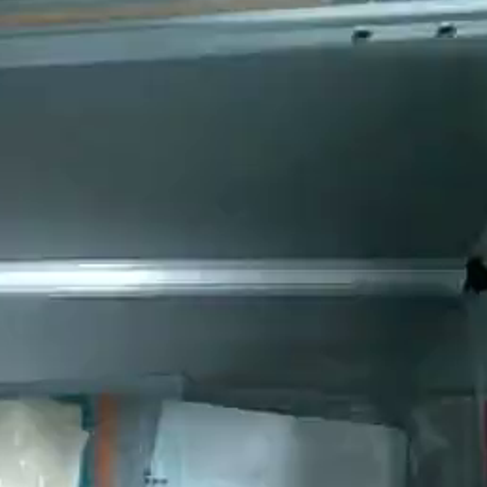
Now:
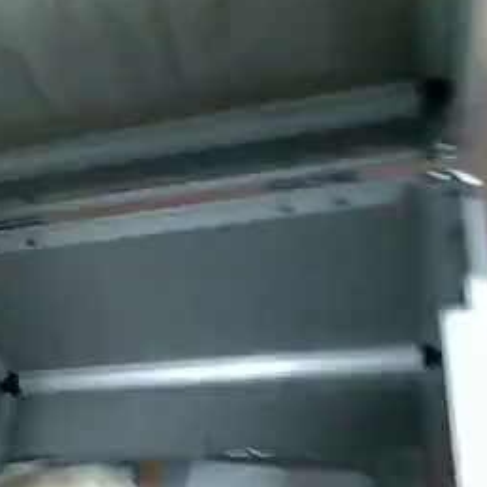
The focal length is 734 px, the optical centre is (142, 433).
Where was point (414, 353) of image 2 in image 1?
[458, 272]
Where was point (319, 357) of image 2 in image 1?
[335, 267]
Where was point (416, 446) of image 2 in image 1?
[460, 393]
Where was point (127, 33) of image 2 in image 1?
out of view
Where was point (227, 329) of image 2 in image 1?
[220, 220]
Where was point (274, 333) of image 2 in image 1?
[284, 229]
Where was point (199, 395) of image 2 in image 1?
[170, 309]
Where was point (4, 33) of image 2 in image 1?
out of view
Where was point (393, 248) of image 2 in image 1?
out of view
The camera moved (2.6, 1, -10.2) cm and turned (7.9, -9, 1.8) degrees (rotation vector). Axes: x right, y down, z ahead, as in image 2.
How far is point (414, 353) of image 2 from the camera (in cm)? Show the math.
Same point in image 1: (458, 272)
Lens distortion: small
Without the rotation = (458, 272) rotated by (-7.9, 9, -1.8) degrees = (593, 354)
Shift in x = 593 - 414 = 179 px
Pixels from centre = 593 - 142 = 451 px
Depth = (focal length × move right - pixels from centre × move ahead) / shift = (734 × 2.6 - 451 × (-10.2)) / 179 = (1908.4 - (-4600.2)) / 179 = 6508.6 / 179 = 36.4 cm
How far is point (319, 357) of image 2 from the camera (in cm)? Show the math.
Same point in image 1: (335, 267)
Lens distortion: small
Without the rotation = (335, 267) rotated by (-7.9, 9, -1.8) degrees = (455, 357)
Shift in x = 455 - 319 = 136 px
Pixels from centre = 455 - 142 = 313 px
Depth = (focal length × move right - pixels from centre × move ahead) / shift = (734 × 2.6 - 313 × (-10.2)) / 136 = (1908.4 - (-3192.6)) / 136 = 5101 / 136 = 37.5 cm
